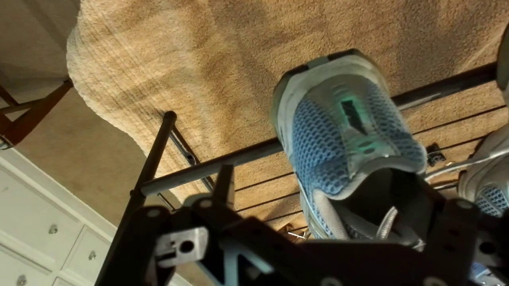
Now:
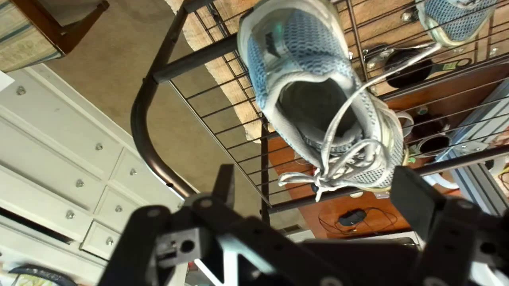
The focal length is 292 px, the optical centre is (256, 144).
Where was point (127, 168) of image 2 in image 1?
[85, 252]
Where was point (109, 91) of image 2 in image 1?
[72, 165]
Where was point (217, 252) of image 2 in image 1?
on the gripper
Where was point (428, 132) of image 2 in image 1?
hidden
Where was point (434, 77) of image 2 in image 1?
hidden
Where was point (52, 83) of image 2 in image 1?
[4, 157]
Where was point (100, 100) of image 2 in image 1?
[61, 174]
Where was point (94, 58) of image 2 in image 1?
[57, 132]
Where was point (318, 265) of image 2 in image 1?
on the gripper
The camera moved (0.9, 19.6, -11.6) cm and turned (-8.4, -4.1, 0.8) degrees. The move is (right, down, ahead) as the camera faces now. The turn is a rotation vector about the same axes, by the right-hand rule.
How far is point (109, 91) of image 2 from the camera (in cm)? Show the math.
Same point in image 1: (72, 165)
Lens distortion: small
With the camera's turn undone = (72, 165) rotated by (8.4, 4.1, -0.8) degrees = (100, 124)
Shift in y = 124 − 91 = 33 px
Pixels from centre = 124 − 144 = -20 px
Depth = (focal length × move down − pixels from centre × move ahead) / shift = (292 × 19.6 − (-20) × (-11.6)) / 33 = (5723.2 − 232) / 33 = 5491.2 / 33 = 166.4 cm
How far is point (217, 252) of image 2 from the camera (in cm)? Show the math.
Same point in image 1: it moves with the camera, so can't triangulate
Estimated depth ≈ 10.8 cm
